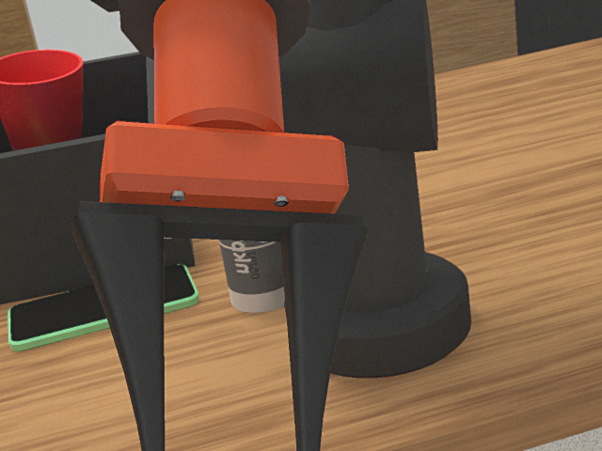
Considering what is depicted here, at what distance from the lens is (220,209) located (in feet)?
1.073

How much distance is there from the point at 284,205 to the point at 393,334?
0.291 meters

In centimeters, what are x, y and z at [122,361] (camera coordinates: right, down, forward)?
(-5.4, 4.1, 30.1)

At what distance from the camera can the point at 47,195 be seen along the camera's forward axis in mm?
770

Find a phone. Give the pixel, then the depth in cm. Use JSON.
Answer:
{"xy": [84, 312], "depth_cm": 74.4}

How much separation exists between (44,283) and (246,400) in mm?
258

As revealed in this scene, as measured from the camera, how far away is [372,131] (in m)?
0.567

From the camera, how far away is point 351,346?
607mm

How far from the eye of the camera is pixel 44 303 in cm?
76.9

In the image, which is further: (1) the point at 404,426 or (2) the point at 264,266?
(2) the point at 264,266

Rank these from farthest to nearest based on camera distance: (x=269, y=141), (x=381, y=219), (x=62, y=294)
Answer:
1. (x=62, y=294)
2. (x=381, y=219)
3. (x=269, y=141)

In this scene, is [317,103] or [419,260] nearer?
[317,103]

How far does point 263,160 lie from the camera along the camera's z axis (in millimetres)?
326

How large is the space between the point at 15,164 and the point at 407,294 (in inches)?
12.89

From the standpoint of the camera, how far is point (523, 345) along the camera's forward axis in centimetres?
62.8

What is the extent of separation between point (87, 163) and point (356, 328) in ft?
0.909

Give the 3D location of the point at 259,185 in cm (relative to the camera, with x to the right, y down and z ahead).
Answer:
(-1.4, -1.3, 32.2)

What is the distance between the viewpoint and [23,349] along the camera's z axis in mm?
717
